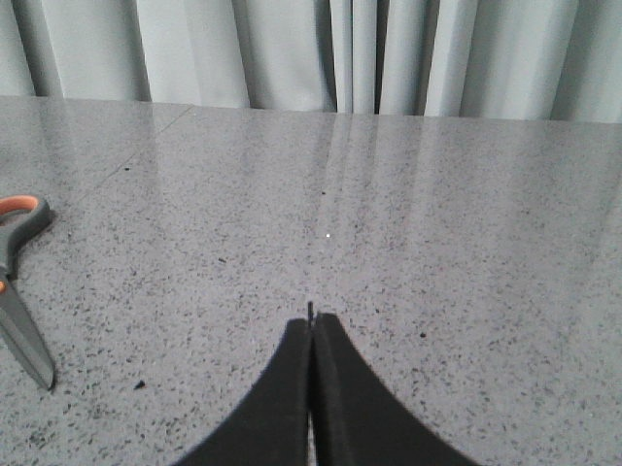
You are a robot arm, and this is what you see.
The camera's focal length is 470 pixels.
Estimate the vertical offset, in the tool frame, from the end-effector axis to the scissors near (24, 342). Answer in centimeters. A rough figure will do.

6cm down

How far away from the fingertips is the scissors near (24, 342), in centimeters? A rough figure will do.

approximately 17cm

